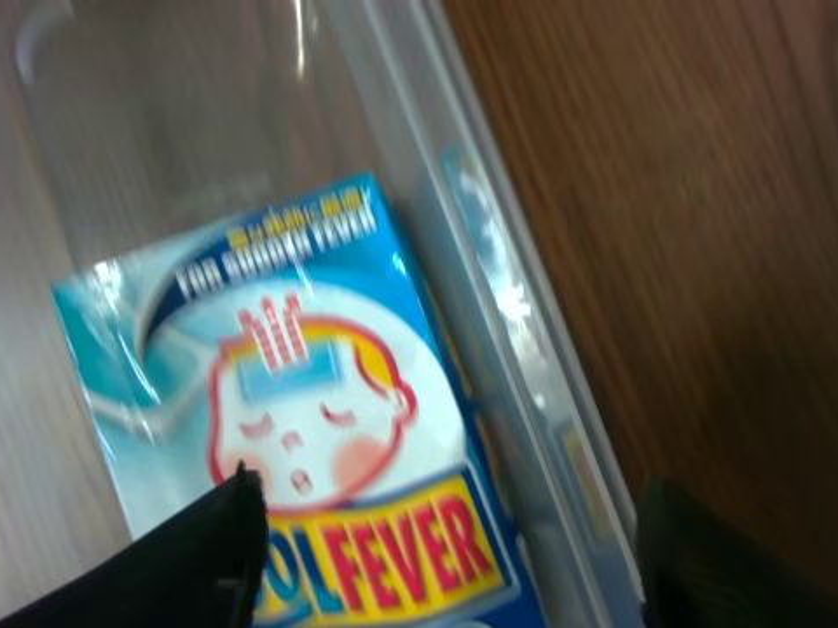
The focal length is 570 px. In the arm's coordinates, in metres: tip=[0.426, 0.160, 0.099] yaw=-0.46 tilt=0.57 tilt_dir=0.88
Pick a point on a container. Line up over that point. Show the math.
Container: at (213, 103)
Spot straight below the gripper: (415, 462)
Error right in the image ~ -0.073 m
Error up in the image ~ 0.125 m
Image right, in the arm's axes = (cos(yaw), sin(yaw)) = (cos(-0.46), sin(-0.46)) = (0.896, -0.444)
Image up, in the arm's axes = (-sin(yaw), cos(yaw)) = (0.444, 0.896)
Move = error right * image right + error up * image up = -0.073 * (0.896, -0.444) + 0.125 * (0.444, 0.896) = (-0.010, 0.144) m
Goal = tip + move = (0.426, 0.160) + (-0.010, 0.144) = (0.416, 0.304) m
Length of the move = sqrt((-0.010)**2 + 0.144**2) = 0.144 m
Lined up already (within 0.02 m)? 0.144 >= 0.02, so no
